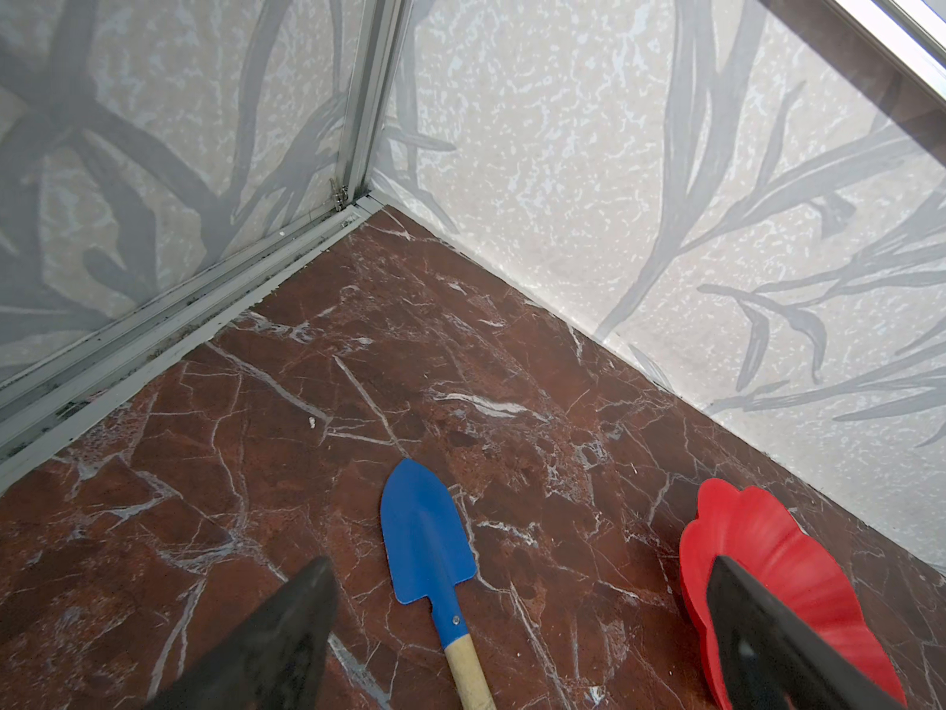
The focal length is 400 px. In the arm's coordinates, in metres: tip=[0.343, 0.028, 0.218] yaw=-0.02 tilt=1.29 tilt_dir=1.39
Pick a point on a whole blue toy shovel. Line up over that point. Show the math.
Whole blue toy shovel: at (422, 528)
Where the gripper would land: (340, 697)
Gap right in the image ≈ 0.030 m
Gap up in the image ≈ 0.092 m
Image right, in the arm's axes = (cos(yaw), sin(yaw)) = (cos(-0.02), sin(-0.02)) = (1.000, -0.020)
Image up, in the arm's axes = (-sin(yaw), cos(yaw)) = (0.020, 1.000)
Move = gap right × image right + gap up × image up = 0.030 × (1.000, -0.020) + 0.092 × (0.020, 1.000) = (0.032, 0.091) m
Goal = tip + move = (0.343, 0.028) + (0.032, 0.091) = (0.375, 0.119) m
Distance to move = √(0.032² + 0.091²) = 0.096 m
Lined up already (within 0.02 m)? 0.096 ≥ 0.02, so no
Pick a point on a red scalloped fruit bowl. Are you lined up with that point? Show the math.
Red scalloped fruit bowl: at (745, 526)
Where the gripper would land: (340, 697)
Gap right in the image ≈ 0.377 m
Gap up in the image ≈ 0.149 m
Image right, in the arm's axes = (cos(yaw), sin(yaw)) = (cos(-0.02), sin(-0.02)) = (1.000, -0.020)
Image up, in the arm's axes = (-sin(yaw), cos(yaw)) = (0.020, 1.000)
Move = gap right × image right + gap up × image up = 0.377 × (1.000, -0.020) + 0.149 × (0.020, 1.000) = (0.380, 0.141) m
Goal = tip + move = (0.343, 0.028) + (0.380, 0.141) = (0.723, 0.169) m
Distance to move = √(0.380² + 0.141²) = 0.405 m
Lined up (within 0.02 m)? 0.405 ≥ 0.02, so no
